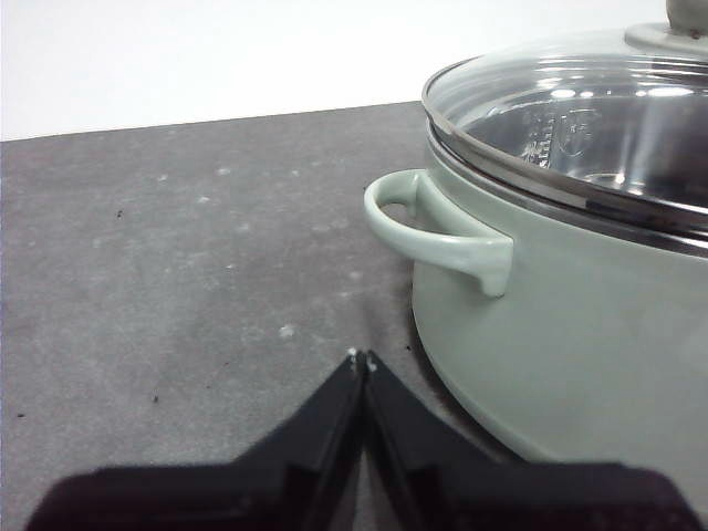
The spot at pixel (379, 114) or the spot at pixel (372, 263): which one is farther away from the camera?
The spot at pixel (379, 114)
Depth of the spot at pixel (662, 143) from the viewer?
33.0cm
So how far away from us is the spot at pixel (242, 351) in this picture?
31.1cm
